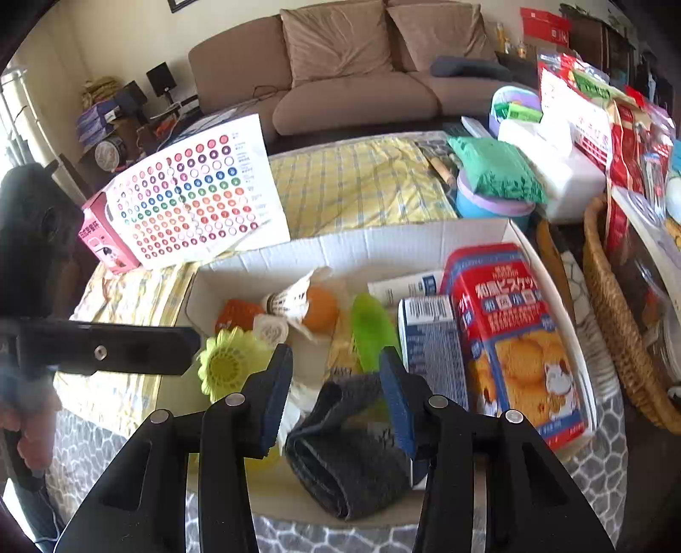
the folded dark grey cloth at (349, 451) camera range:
13.8 centimetres
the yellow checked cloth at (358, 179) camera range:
38.9 centimetres
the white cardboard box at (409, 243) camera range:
22.3 centimetres
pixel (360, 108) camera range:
81.0 centimetres
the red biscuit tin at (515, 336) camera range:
13.3 centimetres
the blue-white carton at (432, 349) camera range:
16.0 centimetres
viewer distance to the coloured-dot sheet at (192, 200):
27.6 centimetres
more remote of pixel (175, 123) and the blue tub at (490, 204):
Pixel (175, 123)
